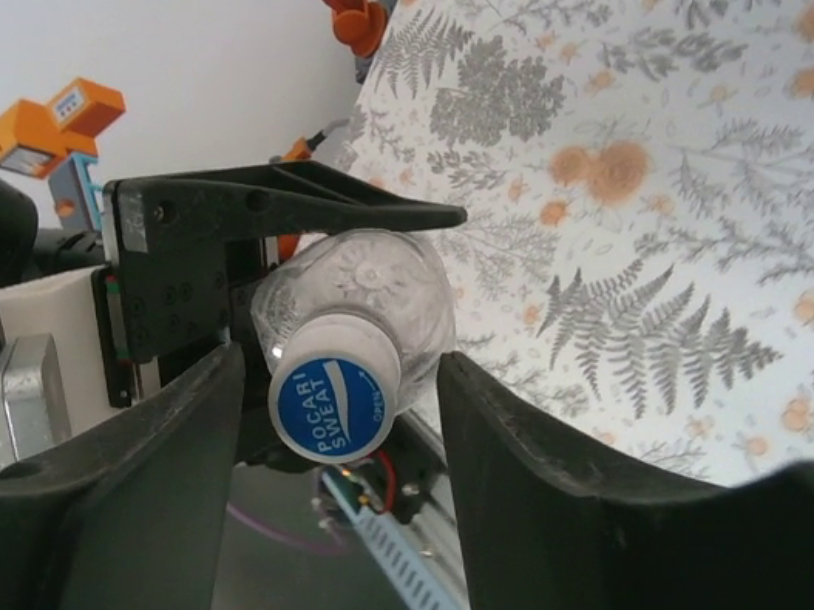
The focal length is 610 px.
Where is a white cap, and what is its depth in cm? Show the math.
Location: (337, 376)
Endpoints: (311, 457), (363, 318)
Apparent size = sqrt((363 - 311)^2 + (457 - 318)^2) = 148 px
Actual size ≈ 3.5 cm
Depth = focal length * actual size / apparent size = 610 * 3.5 / 148 = 14.4 cm
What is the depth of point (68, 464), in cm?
7.6
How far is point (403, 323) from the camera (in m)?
0.167
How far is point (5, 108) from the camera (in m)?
0.610
